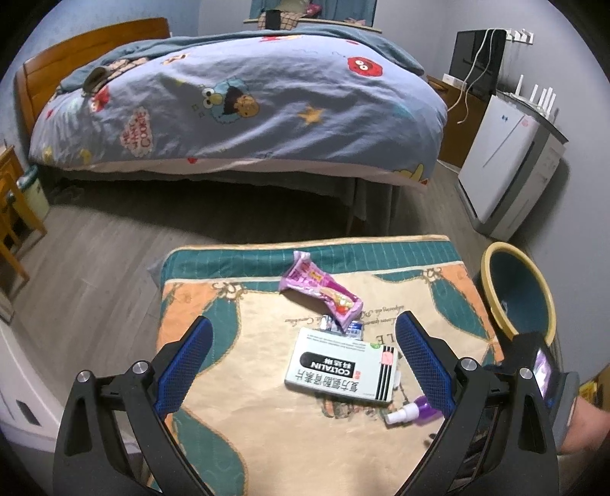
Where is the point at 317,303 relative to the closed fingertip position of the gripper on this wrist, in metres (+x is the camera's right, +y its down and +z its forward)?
(0.016, 0.036, 0.188)

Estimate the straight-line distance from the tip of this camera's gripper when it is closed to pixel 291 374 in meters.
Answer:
0.148

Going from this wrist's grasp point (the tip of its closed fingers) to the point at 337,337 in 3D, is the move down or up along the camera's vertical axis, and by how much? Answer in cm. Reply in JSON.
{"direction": "down", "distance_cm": 6.9}

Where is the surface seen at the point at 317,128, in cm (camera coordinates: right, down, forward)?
(2.4, -24.9, 42.9)

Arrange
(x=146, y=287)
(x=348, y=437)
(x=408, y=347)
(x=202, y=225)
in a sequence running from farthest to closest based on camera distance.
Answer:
1. (x=202, y=225)
2. (x=146, y=287)
3. (x=348, y=437)
4. (x=408, y=347)

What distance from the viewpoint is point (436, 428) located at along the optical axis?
205mm

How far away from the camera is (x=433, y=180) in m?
1.051

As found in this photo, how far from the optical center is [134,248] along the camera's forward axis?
614mm

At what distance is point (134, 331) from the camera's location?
456mm

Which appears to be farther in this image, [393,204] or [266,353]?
[393,204]

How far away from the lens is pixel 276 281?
0.333 meters

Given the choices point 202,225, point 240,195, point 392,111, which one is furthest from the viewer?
point 240,195

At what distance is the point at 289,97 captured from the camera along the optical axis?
418 millimetres

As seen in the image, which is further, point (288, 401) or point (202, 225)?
point (202, 225)

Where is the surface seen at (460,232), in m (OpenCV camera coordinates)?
(0.637, -0.082, 0.813)

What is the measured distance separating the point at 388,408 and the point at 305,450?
0.369 ft

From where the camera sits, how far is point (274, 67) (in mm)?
398

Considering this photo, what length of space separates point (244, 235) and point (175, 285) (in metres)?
0.392

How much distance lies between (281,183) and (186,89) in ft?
1.214

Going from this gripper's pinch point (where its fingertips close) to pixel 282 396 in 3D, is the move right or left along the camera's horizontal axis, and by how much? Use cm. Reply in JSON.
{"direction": "left", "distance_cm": 2.6}

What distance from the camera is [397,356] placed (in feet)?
0.848

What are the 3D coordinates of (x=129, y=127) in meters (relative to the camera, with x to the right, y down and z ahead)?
(-0.542, -0.383, 0.495)

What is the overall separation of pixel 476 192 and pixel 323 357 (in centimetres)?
103.8

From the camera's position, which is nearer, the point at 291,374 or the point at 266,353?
the point at 291,374

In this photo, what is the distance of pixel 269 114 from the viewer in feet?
1.462

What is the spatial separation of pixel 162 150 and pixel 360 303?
635 millimetres

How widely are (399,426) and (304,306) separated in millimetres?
209
